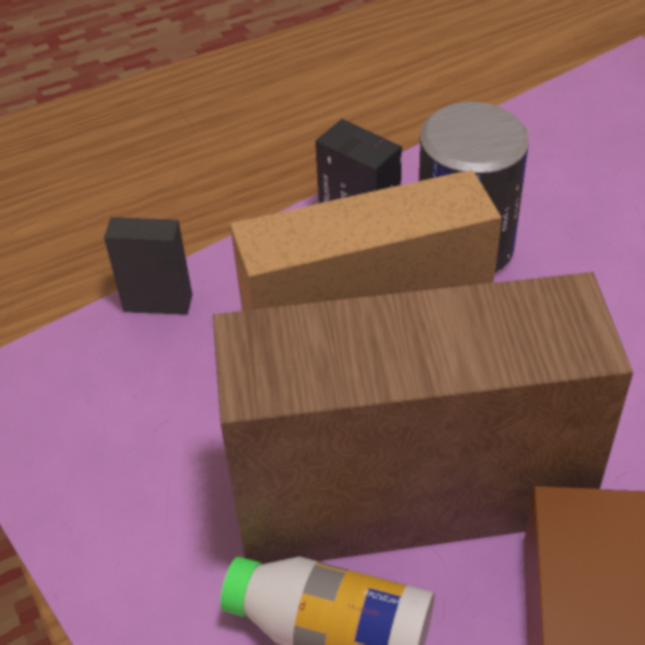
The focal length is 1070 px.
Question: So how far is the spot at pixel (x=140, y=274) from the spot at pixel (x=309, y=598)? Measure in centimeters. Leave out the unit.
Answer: 27

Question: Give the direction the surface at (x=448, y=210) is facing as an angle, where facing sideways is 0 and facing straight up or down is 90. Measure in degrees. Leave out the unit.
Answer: 90

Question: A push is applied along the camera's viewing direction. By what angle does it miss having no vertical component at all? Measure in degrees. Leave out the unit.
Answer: 48

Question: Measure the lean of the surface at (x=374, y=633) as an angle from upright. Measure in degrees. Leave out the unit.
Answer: 52

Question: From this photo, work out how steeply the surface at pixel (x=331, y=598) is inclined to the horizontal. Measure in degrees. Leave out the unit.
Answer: 10

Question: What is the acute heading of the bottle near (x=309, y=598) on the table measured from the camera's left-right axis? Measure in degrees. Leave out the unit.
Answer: 18

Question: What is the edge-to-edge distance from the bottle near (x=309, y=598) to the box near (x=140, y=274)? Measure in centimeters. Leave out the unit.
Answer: 21

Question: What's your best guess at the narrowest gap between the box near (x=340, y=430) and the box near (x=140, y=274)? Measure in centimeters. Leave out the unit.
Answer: 14

